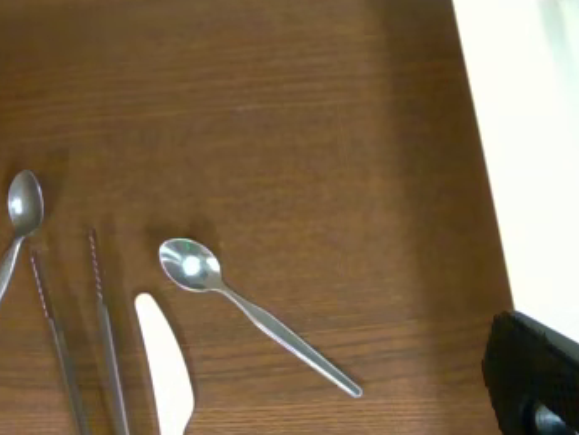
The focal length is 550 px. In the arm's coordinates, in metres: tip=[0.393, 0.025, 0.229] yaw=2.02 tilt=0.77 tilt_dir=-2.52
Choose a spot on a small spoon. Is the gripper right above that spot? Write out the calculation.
Small spoon: pixel (22, 197)
Going straight down, the gripper lands at: (298, 326)
Gap right in the picture ≈ -0.175 m
Gap up in the picture ≈ 0.079 m
Picture right, in the arm's axes = (cos(yaw), sin(yaw)) = (cos(2.02), sin(2.02)) = (-0.434, 0.901)
Picture up, in the arm's axes = (-sin(yaw), cos(yaw)) = (-0.901, -0.434)
Move = gap right · picture right + gap up · picture up = -0.175 · (-0.434, 0.901) + 0.079 · (-0.901, -0.434) = (0.005, -0.192) m
New position = tip + move = (0.393, 0.025) + (0.005, -0.192) = (0.398, -0.167) m
Length of the move = √(0.005² + (-0.192)²) = 0.192 m
Lined up (within 0.02 m)? 0.192 ≥ 0.02, so no
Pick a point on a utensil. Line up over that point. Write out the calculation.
Utensil: pixel (187, 259)
Going straight down, the gripper lands at: (298, 326)
Gap right in the picture ≈ -0.065 m
Gap up in the picture ≈ 0.039 m
Picture right, in the arm's axes = (cos(yaw), sin(yaw)) = (cos(2.02), sin(2.02)) = (-0.434, 0.901)
Picture up, in the arm's axes = (-sin(yaw), cos(yaw)) = (-0.901, -0.434)
Move = gap right · picture right + gap up · picture up = -0.065 · (-0.434, 0.901) + 0.039 · (-0.901, -0.434) = (-0.007, -0.075) m
New position = tip + move = (0.393, 0.025) + (-0.007, -0.075) = (0.386, -0.050) m
Length of the move = √((-0.007)² + (-0.075)²) = 0.075 m
Already lined up (within 0.02 m)? 0.075 ≥ 0.02, so no
